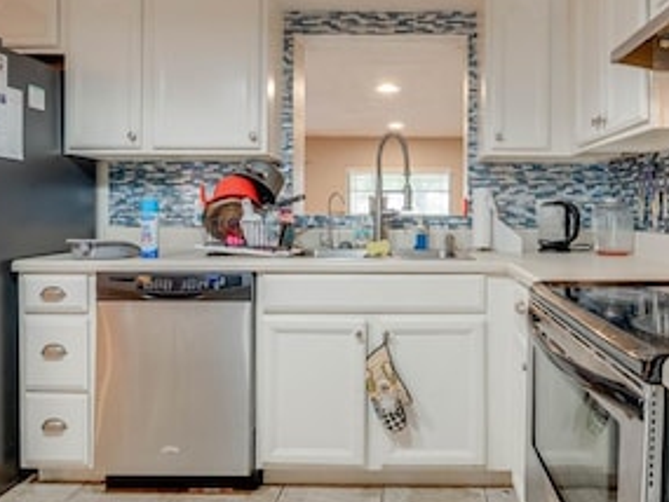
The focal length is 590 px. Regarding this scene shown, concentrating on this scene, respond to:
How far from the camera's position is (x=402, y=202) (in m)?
2.87

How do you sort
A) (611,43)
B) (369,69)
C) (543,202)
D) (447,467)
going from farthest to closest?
(369,69), (543,202), (447,467), (611,43)

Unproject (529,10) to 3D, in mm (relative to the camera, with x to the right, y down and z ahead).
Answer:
(838, -1028, 2365)

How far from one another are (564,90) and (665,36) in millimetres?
1073

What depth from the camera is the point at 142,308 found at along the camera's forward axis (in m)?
2.32

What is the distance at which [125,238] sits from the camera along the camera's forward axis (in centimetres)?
295

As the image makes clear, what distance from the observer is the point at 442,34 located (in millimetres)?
2745

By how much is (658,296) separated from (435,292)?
0.96 m

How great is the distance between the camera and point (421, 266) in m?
2.17

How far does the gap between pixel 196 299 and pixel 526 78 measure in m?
1.60

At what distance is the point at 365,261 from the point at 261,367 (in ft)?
1.79

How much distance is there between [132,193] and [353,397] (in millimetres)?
1477

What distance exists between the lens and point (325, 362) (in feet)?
7.37

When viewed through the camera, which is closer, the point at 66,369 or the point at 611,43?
the point at 611,43

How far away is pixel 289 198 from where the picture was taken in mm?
2742

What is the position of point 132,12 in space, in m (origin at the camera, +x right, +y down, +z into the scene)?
(-0.83, -1.03, 2.62)

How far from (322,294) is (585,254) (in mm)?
1103

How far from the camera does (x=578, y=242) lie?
264cm

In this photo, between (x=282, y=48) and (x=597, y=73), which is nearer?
(x=597, y=73)

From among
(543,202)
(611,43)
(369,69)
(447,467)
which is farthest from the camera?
(369,69)

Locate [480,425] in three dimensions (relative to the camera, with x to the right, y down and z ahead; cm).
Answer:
(55, 64, 216)

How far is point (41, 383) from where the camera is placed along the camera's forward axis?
2.42m

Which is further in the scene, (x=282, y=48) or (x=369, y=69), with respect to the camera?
(x=369, y=69)
